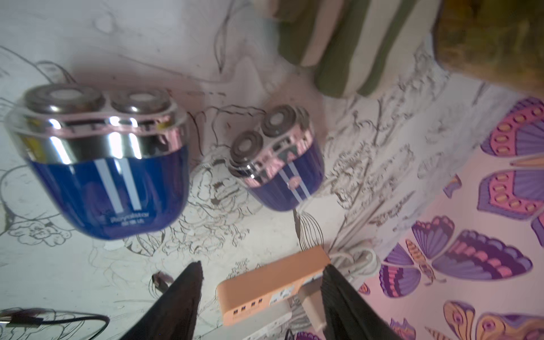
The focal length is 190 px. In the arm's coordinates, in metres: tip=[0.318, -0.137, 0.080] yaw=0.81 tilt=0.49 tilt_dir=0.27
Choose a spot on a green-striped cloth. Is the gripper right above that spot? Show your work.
Green-striped cloth: pixel (338, 47)
Spot straight below the gripper: (224, 180)
Error right in the image: about 0.074 m
Error up in the image: about 0.077 m
Image right, in the arm's axes = (cos(yaw), sin(yaw)) = (cos(0.81), sin(0.81)) = (0.689, 0.724)
Image up, in the arm's axes = (-sin(yaw), cos(yaw)) = (-0.724, 0.689)
Move = error right * image right + error up * image up = 0.074 * (0.689, 0.724) + 0.077 * (-0.724, 0.689) = (-0.005, 0.107) m
Goal = tip + move = (0.318, -0.137) + (-0.005, 0.107) = (0.313, -0.030) m
Distance to move = sqrt((-0.005)^2 + 0.107^2) = 0.107 m
Lined up (within 0.02 m)? 0.107 >= 0.02, so no
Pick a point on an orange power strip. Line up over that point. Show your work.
Orange power strip: pixel (274, 285)
Spot straight below the gripper: (224, 180)
Error right in the image: about 0.031 m
Error up in the image: about -0.158 m
Image right, in the arm's axes = (cos(yaw), sin(yaw)) = (cos(0.81), sin(0.81)) = (0.689, 0.724)
Image up, in the arm's axes = (-sin(yaw), cos(yaw)) = (-0.724, 0.689)
Move = error right * image right + error up * image up = 0.031 * (0.689, 0.724) + (-0.158) * (-0.724, 0.689) = (0.136, -0.086) m
Goal = tip + move = (0.318, -0.137) + (0.136, -0.086) = (0.454, -0.223) m
Distance to move = sqrt(0.136^2 + (-0.086)^2) = 0.161 m
Lined up before moving (within 0.02 m)? 0.161 >= 0.02, so no
